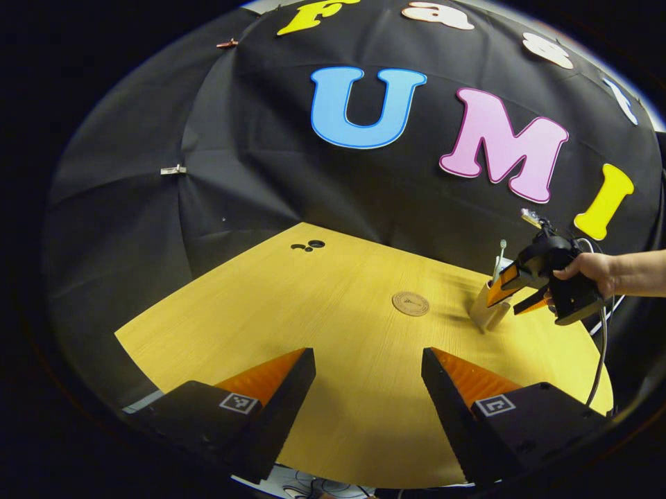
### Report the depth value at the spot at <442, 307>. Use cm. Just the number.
46.7

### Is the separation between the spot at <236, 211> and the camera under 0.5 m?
no

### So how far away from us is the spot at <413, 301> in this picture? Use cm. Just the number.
48.1

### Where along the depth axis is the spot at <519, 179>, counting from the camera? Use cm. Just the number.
43.8

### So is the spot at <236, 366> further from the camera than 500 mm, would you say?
no

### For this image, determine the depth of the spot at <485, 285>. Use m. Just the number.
0.406

